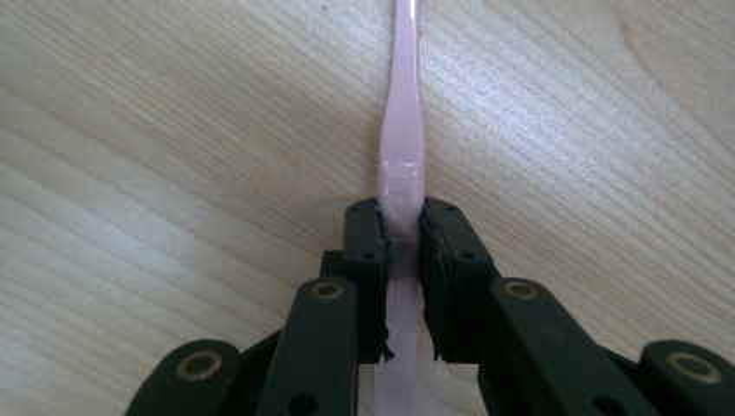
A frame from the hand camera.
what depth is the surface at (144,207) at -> 114 mm
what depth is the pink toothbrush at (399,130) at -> 92 mm
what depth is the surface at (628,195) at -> 109 mm
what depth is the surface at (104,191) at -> 114 mm
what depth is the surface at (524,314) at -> 63 mm
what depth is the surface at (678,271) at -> 113 mm
